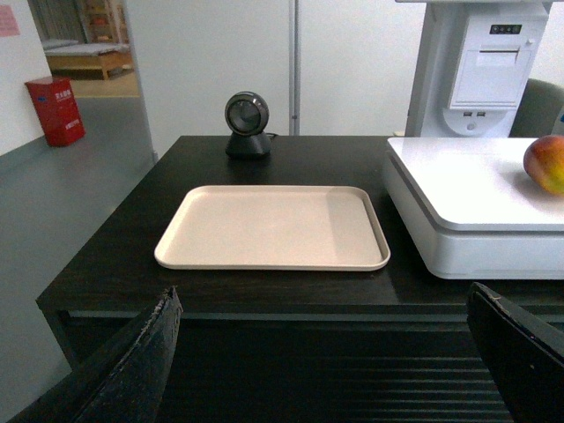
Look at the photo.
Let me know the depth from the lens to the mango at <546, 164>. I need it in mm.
408 mm
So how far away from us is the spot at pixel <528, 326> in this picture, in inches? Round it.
3 in
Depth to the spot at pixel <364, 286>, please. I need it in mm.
414 mm
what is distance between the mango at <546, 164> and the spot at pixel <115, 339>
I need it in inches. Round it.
19 in
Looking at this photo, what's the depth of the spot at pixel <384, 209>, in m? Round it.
0.56 m
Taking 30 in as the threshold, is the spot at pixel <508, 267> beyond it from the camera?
No
